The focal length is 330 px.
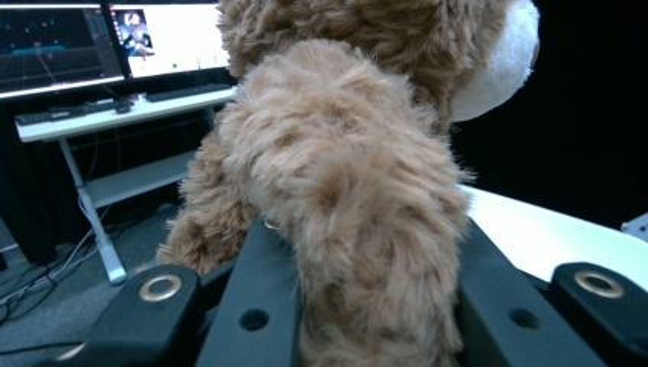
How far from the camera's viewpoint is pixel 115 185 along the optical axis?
5.710 ft

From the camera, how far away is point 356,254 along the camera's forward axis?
0.063 m

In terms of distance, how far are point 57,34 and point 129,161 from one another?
640mm

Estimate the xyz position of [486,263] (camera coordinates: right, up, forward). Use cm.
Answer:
(3.3, -1.6, 6.8)

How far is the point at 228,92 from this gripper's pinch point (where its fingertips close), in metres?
1.751

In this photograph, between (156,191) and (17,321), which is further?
(156,191)

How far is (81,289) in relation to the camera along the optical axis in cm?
151.5

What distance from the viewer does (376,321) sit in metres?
0.061

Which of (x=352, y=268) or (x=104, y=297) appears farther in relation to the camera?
(x=104, y=297)

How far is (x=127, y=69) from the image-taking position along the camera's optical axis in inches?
63.75

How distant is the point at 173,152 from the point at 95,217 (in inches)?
20.55

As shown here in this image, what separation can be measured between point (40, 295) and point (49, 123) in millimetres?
790

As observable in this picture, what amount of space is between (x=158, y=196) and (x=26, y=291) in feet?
2.521

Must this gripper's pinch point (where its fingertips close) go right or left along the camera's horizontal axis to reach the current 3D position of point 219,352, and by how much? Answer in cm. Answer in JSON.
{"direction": "left", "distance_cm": 2.1}

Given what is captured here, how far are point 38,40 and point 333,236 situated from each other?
1.899 metres

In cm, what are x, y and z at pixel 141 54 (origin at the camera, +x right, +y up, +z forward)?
(-91.4, 64.7, 164.5)

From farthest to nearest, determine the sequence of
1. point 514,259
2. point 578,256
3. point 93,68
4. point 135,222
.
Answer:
point 135,222, point 93,68, point 514,259, point 578,256

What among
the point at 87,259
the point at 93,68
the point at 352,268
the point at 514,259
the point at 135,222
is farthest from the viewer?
the point at 135,222

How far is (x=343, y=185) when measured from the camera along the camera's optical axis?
66 mm

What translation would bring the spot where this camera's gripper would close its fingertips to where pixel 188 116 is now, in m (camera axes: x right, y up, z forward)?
(-0.785, 0.380, 1.798)

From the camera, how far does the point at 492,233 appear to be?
38.8 cm

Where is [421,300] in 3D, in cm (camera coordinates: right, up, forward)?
(1.8, -2.1, 6.1)

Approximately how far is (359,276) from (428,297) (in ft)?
0.043

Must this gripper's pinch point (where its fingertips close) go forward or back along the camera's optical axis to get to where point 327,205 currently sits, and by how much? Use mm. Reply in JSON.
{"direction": "back", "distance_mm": 42}

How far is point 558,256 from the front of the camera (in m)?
0.340

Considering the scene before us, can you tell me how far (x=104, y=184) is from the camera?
1.702 m
